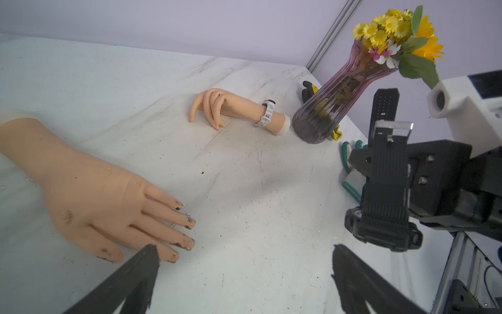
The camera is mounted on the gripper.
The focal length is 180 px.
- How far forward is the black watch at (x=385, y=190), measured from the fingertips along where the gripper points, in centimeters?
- 7.2 cm
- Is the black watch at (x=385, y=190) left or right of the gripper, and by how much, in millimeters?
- right 132 mm
